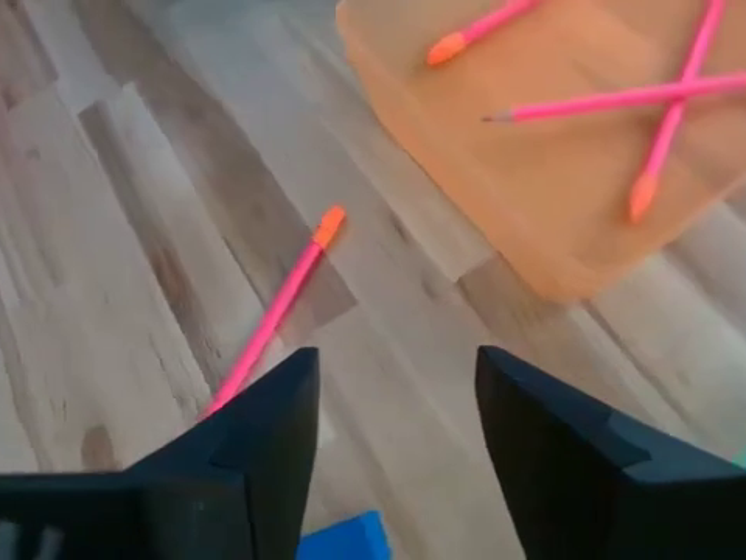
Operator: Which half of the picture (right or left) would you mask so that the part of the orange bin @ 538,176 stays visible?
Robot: Left
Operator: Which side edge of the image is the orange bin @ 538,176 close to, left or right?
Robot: Right
